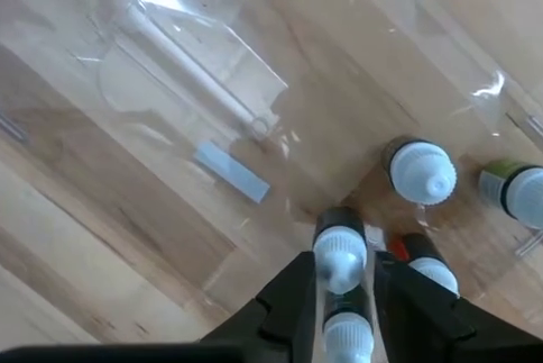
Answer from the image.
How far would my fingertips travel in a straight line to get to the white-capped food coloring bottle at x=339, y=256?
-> 0.9 cm
